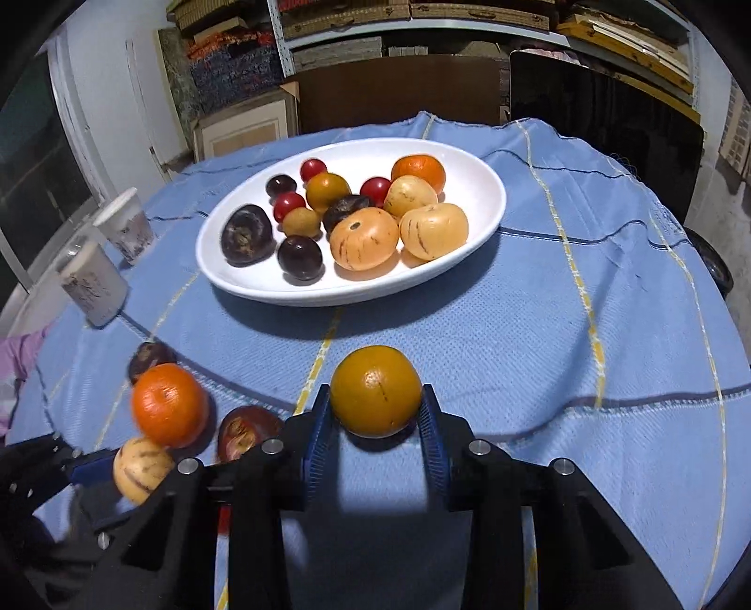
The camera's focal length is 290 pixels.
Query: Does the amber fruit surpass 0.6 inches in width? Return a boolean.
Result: True
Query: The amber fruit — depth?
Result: 4 inches.
